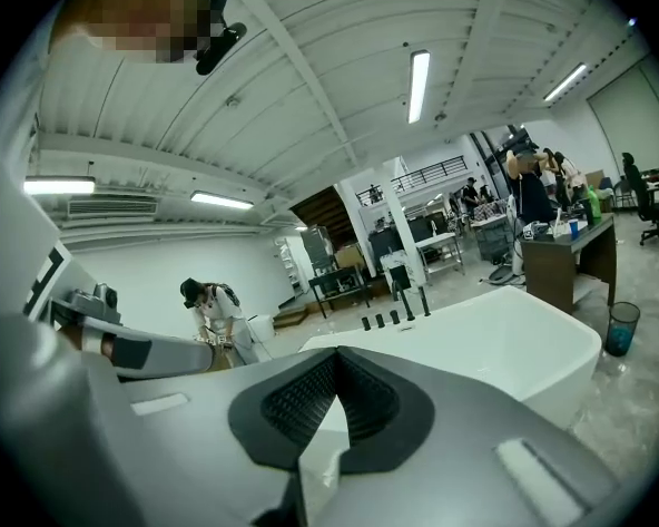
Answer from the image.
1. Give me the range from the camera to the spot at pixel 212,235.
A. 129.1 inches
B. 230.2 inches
A
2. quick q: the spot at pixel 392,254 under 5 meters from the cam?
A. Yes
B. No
A
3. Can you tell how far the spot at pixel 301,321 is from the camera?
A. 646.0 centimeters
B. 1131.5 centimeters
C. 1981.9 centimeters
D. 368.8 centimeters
D
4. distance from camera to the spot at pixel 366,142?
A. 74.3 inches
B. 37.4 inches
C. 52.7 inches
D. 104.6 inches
D
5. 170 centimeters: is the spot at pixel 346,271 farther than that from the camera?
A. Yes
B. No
A
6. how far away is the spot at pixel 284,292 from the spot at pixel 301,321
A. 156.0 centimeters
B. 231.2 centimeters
A
